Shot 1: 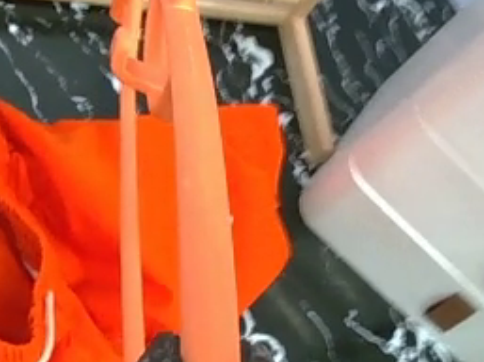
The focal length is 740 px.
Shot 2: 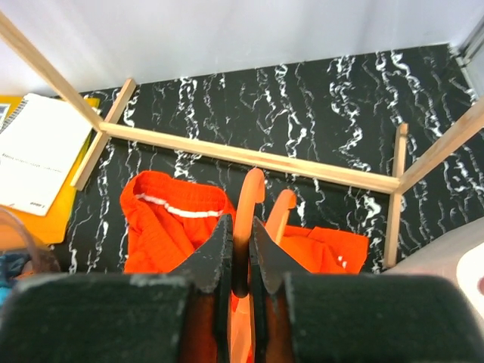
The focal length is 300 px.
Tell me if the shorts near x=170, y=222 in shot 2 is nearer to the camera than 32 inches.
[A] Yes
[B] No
A
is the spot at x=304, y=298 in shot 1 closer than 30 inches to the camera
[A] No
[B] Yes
B
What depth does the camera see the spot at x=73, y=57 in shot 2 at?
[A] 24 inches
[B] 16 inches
A
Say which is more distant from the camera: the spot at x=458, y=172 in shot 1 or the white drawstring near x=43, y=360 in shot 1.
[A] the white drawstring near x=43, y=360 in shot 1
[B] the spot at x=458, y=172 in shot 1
B
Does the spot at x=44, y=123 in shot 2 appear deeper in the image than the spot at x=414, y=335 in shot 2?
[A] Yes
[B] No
A
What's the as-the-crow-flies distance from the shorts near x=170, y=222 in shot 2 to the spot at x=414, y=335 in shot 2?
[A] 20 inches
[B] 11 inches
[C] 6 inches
A
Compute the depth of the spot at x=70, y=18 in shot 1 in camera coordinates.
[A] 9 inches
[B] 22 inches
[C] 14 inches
B
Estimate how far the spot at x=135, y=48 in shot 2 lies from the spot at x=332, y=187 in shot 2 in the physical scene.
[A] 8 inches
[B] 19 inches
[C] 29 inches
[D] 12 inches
B
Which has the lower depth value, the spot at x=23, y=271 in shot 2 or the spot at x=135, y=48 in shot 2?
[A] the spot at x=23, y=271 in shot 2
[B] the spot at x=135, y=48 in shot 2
A
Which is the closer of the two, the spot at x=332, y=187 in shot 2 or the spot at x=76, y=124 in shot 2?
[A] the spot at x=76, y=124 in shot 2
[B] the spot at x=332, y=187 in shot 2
B
